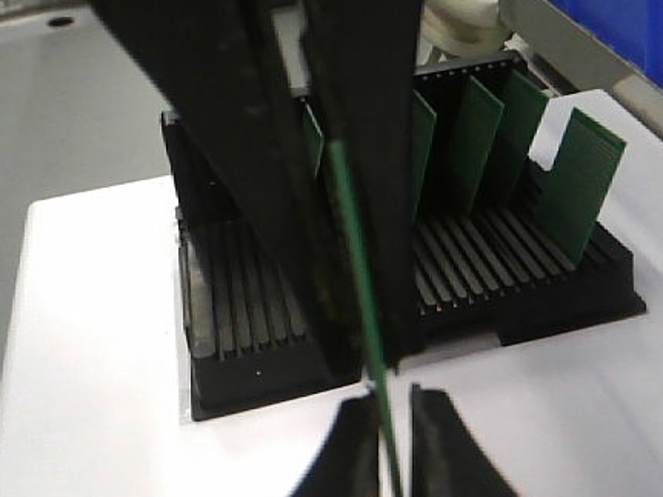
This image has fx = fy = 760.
Q1. Need depth of pixel (276, 151) from the camera.
A1. about 129 mm

Q2. Roughly how far is pixel (266, 451) from pixel (296, 322) in the actual scene?
A2. about 69 mm

Q3. I need to know which is nearer the camera, pixel (300, 333) or pixel (403, 305).
A3. pixel (403, 305)

Q4. What distance separates pixel (476, 160) from pixel (300, 333)?
A4. about 166 mm

Q5. Depth-wise, pixel (476, 160) or pixel (266, 451): which comes first?
A5. pixel (266, 451)

